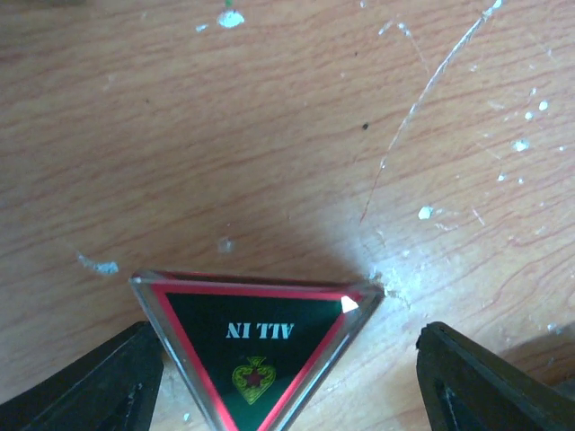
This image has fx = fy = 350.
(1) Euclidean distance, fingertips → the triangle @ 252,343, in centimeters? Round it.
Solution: 1 cm
